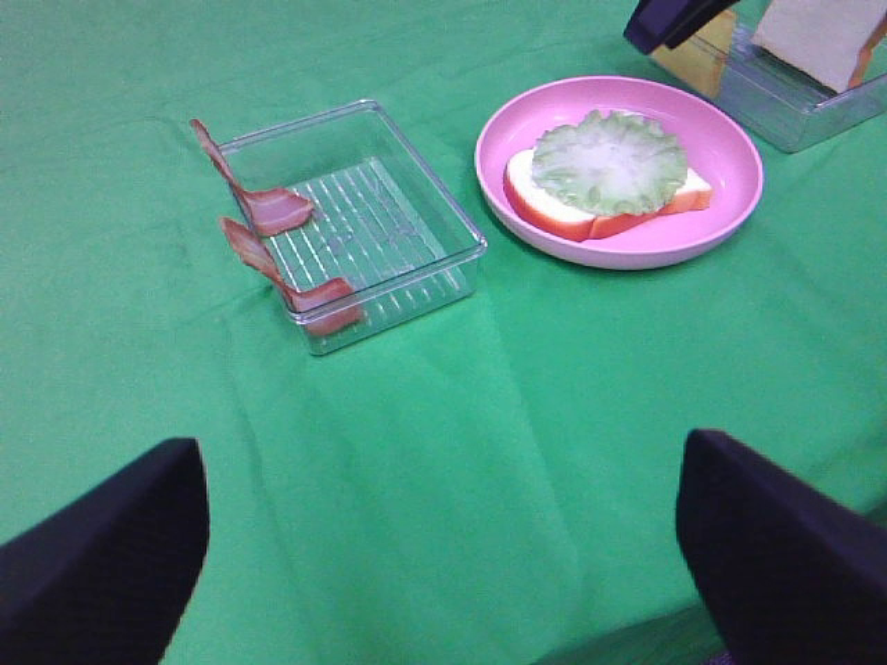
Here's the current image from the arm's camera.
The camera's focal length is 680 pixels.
Question: Which way is the bacon tray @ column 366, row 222, left or right of the gripper jaws?
Answer: That's left.

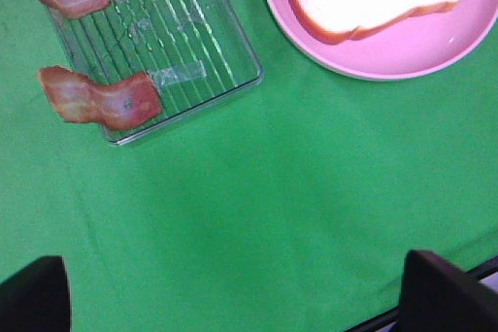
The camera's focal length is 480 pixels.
Question: Which way is the bacon, left or right of the gripper jaws?
Answer: That's left.

